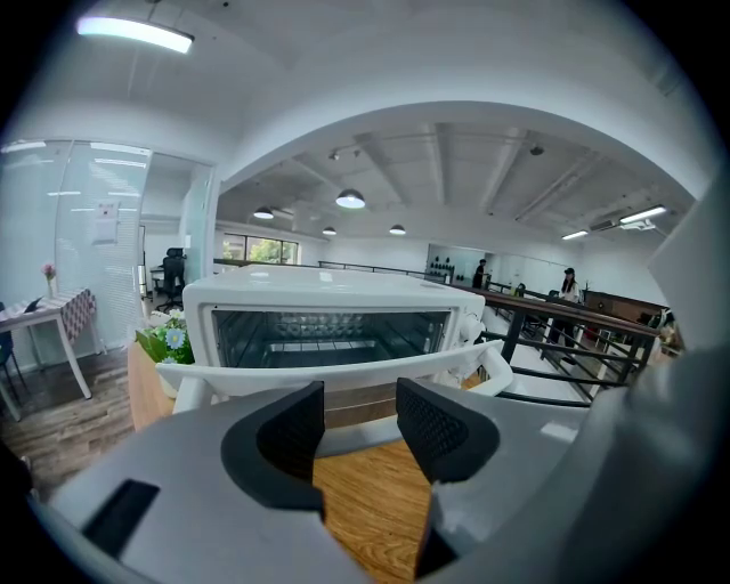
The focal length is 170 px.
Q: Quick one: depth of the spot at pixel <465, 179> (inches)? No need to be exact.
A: Approx. 131 in
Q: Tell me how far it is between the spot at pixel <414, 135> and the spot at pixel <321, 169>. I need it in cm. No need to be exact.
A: Approx. 223 cm
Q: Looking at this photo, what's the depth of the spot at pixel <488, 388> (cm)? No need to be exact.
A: Approx. 13 cm
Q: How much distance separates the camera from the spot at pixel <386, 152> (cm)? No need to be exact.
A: Approx. 286 cm
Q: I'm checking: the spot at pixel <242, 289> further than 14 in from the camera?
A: No
